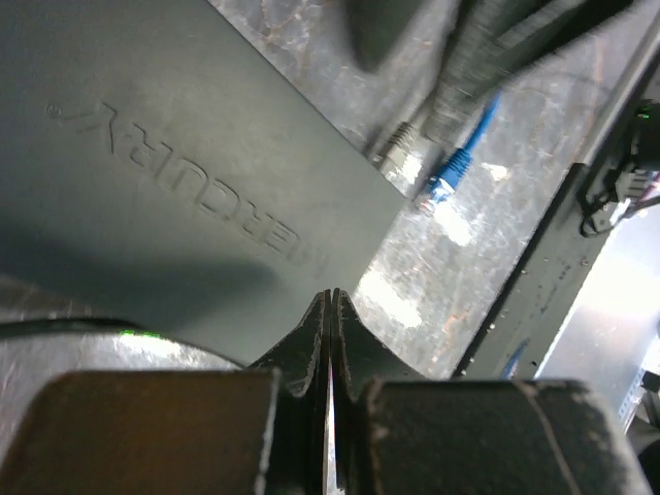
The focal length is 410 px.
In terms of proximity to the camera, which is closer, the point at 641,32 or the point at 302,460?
the point at 302,460

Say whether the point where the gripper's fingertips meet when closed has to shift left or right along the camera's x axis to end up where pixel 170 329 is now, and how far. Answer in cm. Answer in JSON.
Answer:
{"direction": "left", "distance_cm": 5.6}

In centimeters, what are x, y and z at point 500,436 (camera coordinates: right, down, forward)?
(1.3, 1.4, 3.0)

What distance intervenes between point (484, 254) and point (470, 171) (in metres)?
0.067

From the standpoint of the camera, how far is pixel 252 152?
14.4 cm

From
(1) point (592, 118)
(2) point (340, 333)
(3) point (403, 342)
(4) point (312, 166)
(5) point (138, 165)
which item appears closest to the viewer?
(2) point (340, 333)

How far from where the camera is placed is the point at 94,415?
31 mm

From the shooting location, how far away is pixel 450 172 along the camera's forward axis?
0.763ft

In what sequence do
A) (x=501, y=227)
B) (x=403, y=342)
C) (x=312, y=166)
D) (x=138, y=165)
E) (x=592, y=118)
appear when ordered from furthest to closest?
(x=592, y=118) → (x=501, y=227) → (x=403, y=342) → (x=312, y=166) → (x=138, y=165)

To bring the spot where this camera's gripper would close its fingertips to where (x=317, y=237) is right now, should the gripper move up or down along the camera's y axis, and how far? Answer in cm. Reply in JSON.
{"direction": "up", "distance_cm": 2.3}

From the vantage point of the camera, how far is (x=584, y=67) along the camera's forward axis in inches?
12.50

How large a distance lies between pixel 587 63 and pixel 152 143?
0.344 meters

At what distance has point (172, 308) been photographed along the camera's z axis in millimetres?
139

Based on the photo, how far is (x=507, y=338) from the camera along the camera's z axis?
0.346 meters

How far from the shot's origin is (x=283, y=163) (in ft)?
0.499

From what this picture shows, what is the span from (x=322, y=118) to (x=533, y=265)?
0.262 metres

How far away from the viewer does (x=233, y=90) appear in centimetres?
13.5

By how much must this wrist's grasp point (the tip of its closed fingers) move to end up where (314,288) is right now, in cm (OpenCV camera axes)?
(-0.8, -0.2, 2.6)

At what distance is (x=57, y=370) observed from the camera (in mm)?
145

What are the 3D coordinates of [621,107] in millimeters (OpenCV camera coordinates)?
(264, -131, 368)

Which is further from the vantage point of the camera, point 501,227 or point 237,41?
point 501,227

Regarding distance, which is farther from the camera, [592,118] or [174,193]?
[592,118]

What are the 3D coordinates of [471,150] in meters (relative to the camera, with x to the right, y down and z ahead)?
(0.081, -0.059, 0.240)

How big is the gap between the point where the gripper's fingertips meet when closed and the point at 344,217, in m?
0.042

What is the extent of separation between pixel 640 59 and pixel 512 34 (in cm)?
34.7

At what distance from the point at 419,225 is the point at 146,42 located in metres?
0.172

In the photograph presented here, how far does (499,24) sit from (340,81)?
0.080 m
